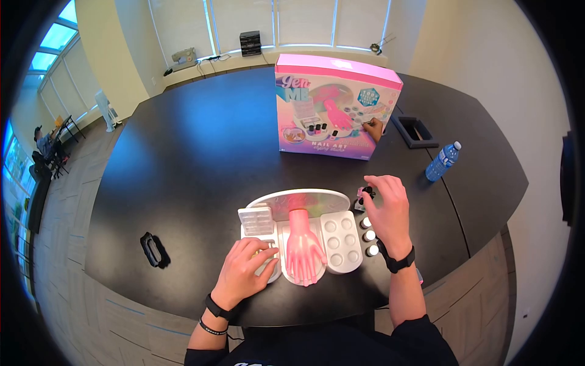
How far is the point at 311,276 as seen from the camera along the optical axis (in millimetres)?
363

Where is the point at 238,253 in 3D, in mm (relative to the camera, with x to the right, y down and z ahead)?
(-90, 131, 303)

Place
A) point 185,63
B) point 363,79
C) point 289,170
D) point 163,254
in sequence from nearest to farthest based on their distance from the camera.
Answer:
point 363,79, point 163,254, point 289,170, point 185,63

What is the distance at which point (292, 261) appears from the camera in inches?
15.01

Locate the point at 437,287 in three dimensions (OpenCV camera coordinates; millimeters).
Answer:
(1174, 860, 937)

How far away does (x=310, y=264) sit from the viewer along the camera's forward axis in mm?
378

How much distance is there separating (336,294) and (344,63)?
1.893 ft

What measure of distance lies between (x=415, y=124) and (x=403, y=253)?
0.79 m

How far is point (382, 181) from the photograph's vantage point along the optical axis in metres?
0.31

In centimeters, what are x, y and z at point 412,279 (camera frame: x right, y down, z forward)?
(23.8, 19.5, 26.7)

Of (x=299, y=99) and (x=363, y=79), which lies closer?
(x=363, y=79)

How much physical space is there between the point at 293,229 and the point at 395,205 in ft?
0.76

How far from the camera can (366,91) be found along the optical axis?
388mm

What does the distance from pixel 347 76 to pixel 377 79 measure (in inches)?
2.95

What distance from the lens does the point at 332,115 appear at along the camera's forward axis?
1.549 feet

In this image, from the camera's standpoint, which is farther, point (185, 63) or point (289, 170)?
point (185, 63)

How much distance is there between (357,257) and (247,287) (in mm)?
267

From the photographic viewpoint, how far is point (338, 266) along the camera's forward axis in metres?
0.39

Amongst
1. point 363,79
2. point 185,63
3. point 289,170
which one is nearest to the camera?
point 363,79

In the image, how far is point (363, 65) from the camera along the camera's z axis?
0.38 m

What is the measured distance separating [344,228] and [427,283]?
0.38 meters

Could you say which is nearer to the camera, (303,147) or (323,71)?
(323,71)

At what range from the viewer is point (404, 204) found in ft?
0.92
